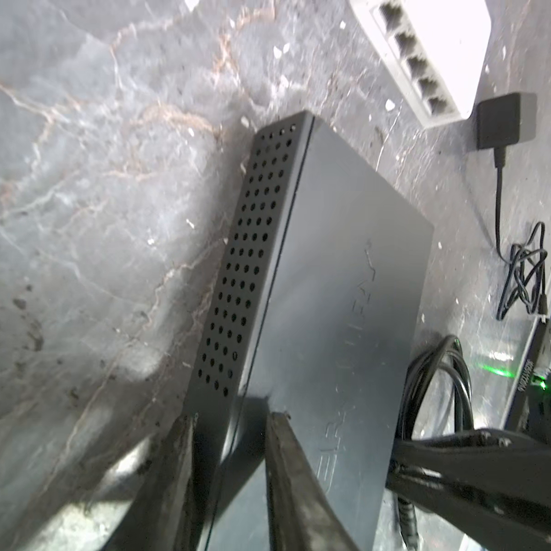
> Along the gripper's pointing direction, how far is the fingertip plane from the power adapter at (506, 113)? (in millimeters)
around 188 mm
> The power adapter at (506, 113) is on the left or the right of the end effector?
right
